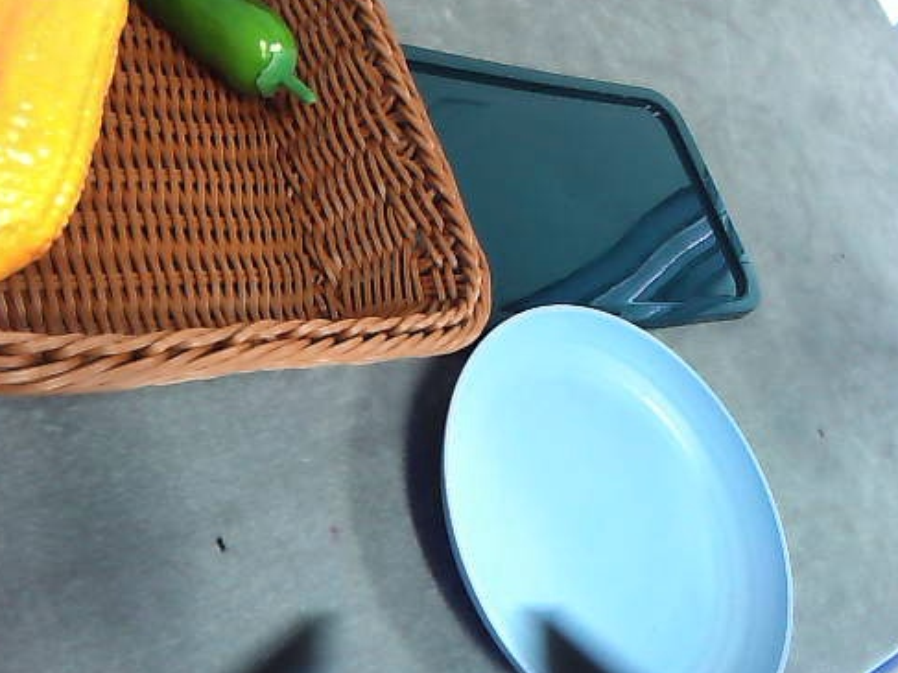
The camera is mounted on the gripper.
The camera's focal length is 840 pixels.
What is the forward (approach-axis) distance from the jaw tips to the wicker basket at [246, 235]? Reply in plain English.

About 228 millimetres along the axis.

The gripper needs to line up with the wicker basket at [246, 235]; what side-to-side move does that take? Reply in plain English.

Roughly 73 millimetres to the left for the wicker basket at [246, 235].

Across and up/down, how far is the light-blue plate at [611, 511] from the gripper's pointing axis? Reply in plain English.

Aligning the claw with the light-blue plate at [611, 511] in the gripper's own frame takes 84 millimetres to the right and 102 millimetres down.

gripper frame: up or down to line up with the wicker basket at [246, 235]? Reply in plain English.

In the gripper's frame, pointing straight at the wicker basket at [246, 235] requires the gripper to move up.

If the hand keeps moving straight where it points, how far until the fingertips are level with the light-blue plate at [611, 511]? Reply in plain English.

About 250 millimetres, forward only.

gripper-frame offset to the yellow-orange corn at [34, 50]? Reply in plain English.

The TCP reaches the yellow-orange corn at [34, 50] after a tool-frame translation of 119 millimetres to the left, 89 millimetres up and 169 millimetres forward.

